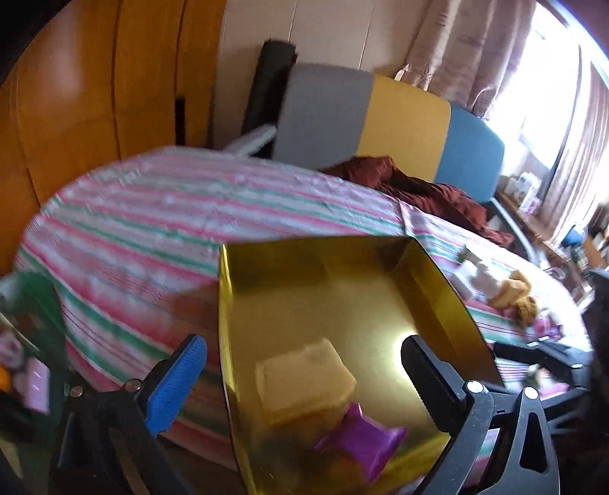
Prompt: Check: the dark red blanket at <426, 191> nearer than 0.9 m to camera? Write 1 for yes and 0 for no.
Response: 1

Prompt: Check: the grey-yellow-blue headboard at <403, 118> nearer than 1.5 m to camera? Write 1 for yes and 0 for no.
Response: 1

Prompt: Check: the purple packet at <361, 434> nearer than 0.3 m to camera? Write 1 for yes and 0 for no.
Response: 1

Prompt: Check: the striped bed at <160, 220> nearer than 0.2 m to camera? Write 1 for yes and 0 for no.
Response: 0

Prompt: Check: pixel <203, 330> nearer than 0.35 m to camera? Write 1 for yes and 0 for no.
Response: 1

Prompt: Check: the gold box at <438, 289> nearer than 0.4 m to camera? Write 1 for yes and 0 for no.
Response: 1

